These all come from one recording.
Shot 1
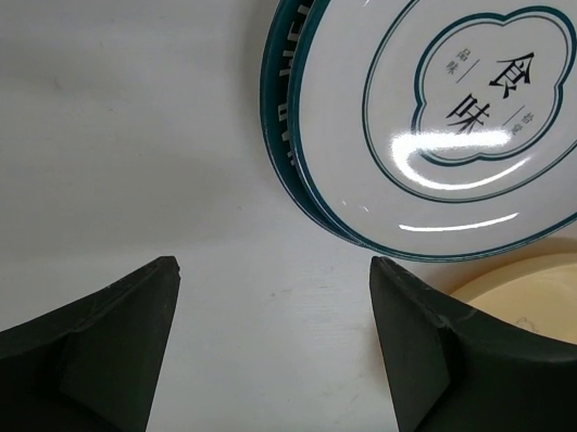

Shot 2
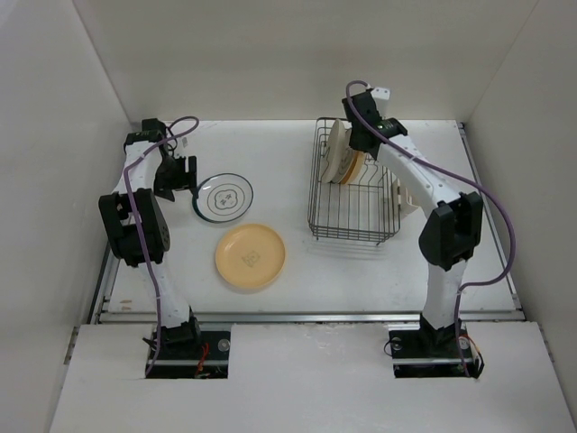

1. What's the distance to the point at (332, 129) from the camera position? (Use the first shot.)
about 0.183 m
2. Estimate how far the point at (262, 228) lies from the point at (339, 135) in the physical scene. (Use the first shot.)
about 0.073 m
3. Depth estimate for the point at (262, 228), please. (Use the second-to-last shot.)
about 0.233 m
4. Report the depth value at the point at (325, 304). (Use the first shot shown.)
about 0.277 m
